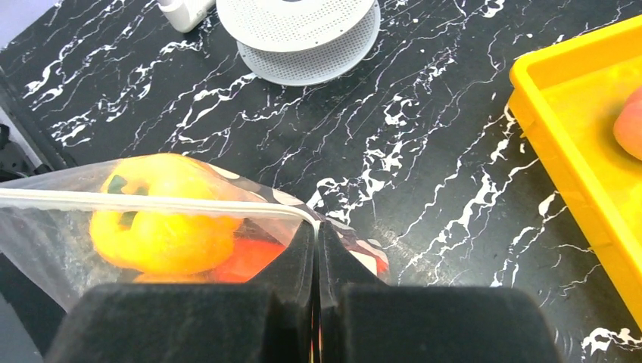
Along the viewing direction, how far away is pixel <624, 62>, in meters? Number only.

0.357

please estimate depth for pixel <581, 245>
[meters] Number only.

0.312

What is the true 3D distance from pixel <624, 62> to pixel <399, 37>, in meters? Number only.

0.246

